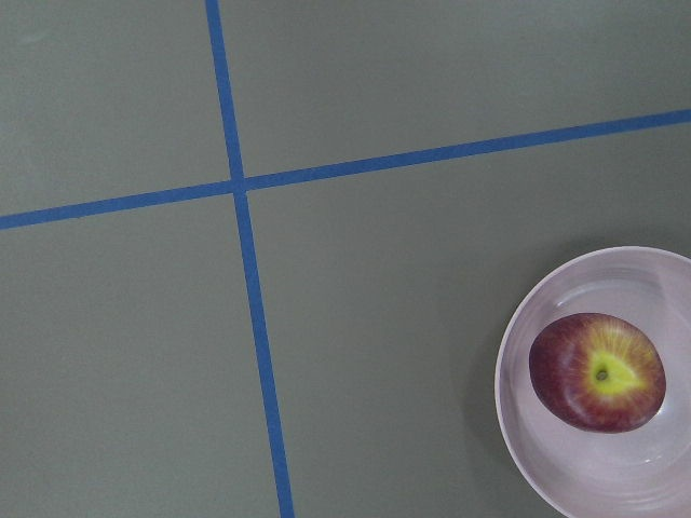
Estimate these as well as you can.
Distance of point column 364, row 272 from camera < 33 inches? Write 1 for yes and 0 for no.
1
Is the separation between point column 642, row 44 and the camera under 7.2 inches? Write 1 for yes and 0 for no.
0
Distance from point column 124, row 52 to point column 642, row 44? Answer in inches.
16.1 inches
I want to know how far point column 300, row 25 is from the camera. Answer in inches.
15.5 inches
